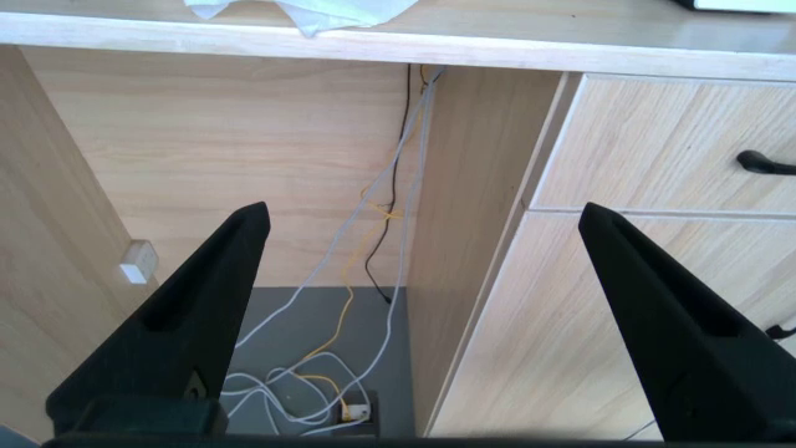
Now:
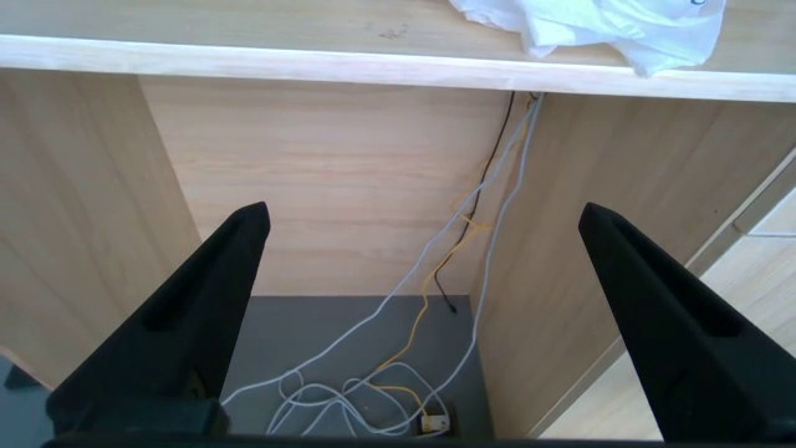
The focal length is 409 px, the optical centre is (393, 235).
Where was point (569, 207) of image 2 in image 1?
[448, 191]
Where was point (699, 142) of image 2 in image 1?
[506, 117]
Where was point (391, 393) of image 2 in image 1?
[314, 383]
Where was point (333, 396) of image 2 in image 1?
[256, 385]
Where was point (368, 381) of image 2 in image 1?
[293, 370]
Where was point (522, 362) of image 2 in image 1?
[427, 351]
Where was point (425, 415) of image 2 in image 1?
[344, 404]
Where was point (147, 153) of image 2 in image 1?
[45, 140]
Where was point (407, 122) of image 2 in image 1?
[308, 109]
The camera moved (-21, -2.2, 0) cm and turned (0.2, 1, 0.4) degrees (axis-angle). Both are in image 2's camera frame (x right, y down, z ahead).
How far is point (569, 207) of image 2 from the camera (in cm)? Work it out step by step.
Match in image 1: (448, 191)
Lens distortion: small
With the camera's turn undone = (448, 191) rotated by (-0.2, -1, -0.4) degrees = (440, 192)
Shift in x = 440 − 569 = -129 px
Pixels from centre = 440 − 393 = 47 px
Depth = (focal length × move right − pixels from centre × move ahead) ÷ shift = (409 × (-21) − 47 × 0) ÷ (-129) = (-8589 − 0) ÷ (-129) = -8589 ÷ (-129) = 66.6 cm
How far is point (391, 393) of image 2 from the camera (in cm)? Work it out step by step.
Match in image 1: (314, 383)
Lens distortion: small
With the camera's turn undone = (314, 383) rotated by (-0.2, -1, -0.4) degrees = (308, 386)
Shift in x = 308 − 391 = -83 px
Pixels from centre = 308 − 393 = -85 px
Depth = (focal length × move right − pixels from centre × move ahead) ÷ shift = (409 × (-21) − (-85) × 0) ÷ (-83) = (-8589 − 0) ÷ (-83) = -8589 ÷ (-83) = 103.5 cm
